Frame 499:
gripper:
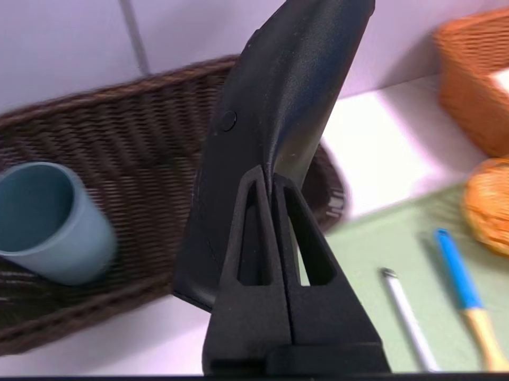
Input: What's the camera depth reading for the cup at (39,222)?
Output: From the look of it, the cup at (39,222) is 11 in from the camera.
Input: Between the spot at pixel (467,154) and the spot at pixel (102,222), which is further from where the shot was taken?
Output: Of the spot at pixel (102,222) and the spot at pixel (467,154), the more remote from the camera is the spot at pixel (467,154).
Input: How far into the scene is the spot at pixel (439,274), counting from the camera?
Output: Looking through the camera, the spot at pixel (439,274) is about 13 in away.
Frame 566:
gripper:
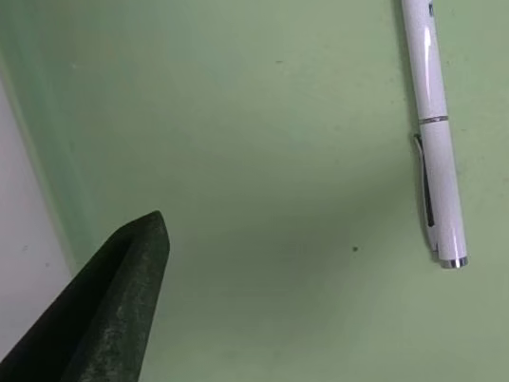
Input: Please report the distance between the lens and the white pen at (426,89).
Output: The photo places the white pen at (426,89) at a depth of 7 in.
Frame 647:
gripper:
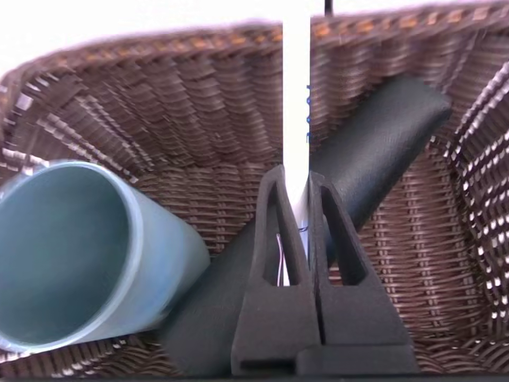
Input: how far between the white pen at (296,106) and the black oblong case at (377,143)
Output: The actual distance between the white pen at (296,106) and the black oblong case at (377,143) is close to 3 in.
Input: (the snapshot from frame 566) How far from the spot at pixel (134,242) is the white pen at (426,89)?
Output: The distance of the white pen at (426,89) from the spot at pixel (134,242) is about 5 in.
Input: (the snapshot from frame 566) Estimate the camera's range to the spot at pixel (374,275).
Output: The range from the camera to the spot at pixel (374,275) is 8 in.
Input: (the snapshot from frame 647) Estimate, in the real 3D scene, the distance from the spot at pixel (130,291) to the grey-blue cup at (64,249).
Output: Between the spot at pixel (130,291) and the grey-blue cup at (64,249), the distance is 3 in.
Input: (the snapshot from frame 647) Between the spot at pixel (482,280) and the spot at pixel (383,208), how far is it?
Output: distance from the spot at pixel (383,208) to the spot at pixel (482,280) is roughly 3 in
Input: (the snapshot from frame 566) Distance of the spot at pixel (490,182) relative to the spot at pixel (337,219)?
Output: Going straight from the spot at pixel (337,219) to the spot at pixel (490,182) covers 2 in.
